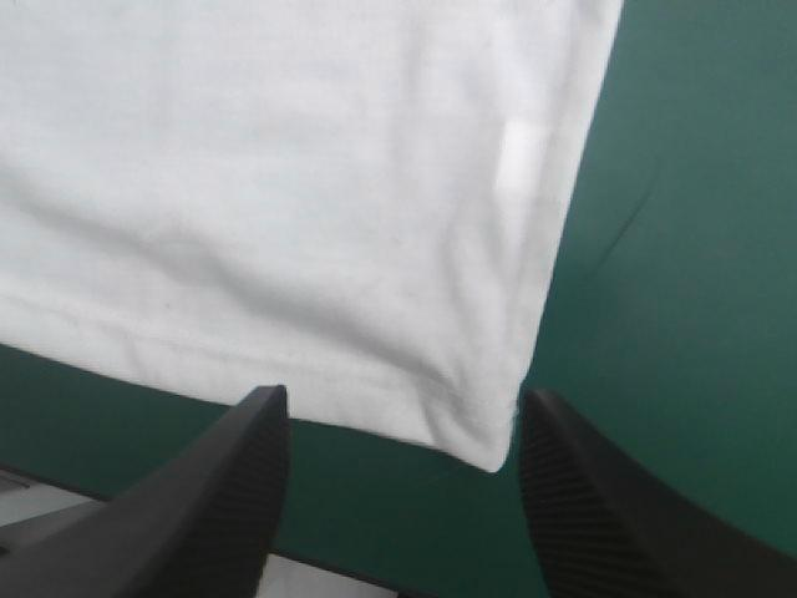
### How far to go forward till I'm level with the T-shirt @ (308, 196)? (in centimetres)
8.5 centimetres forward.

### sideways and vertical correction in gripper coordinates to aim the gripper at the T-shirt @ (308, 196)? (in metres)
Go 0.029 metres left and 0.027 metres up.

